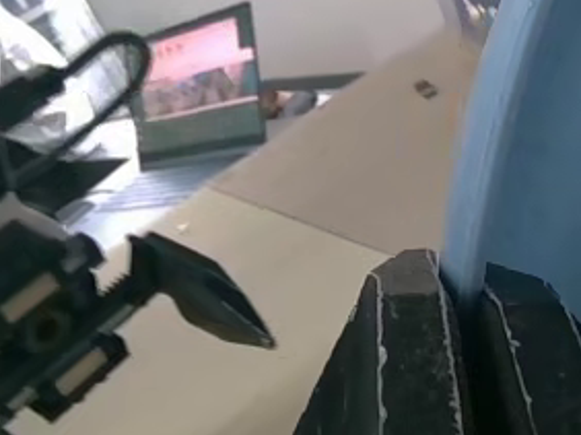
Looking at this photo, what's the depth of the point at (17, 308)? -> That's 10.7 in.
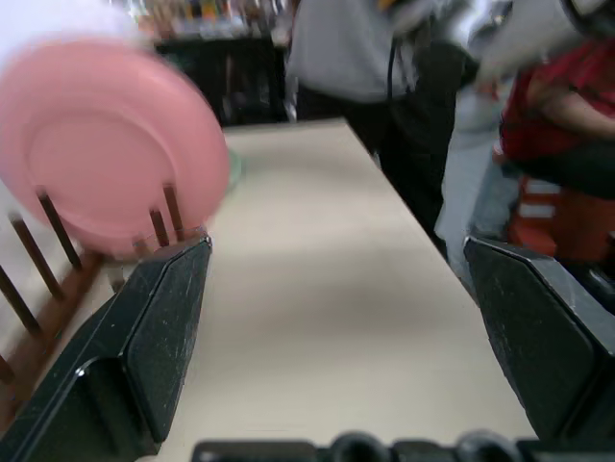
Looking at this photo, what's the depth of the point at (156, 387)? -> That's 2.7 in.
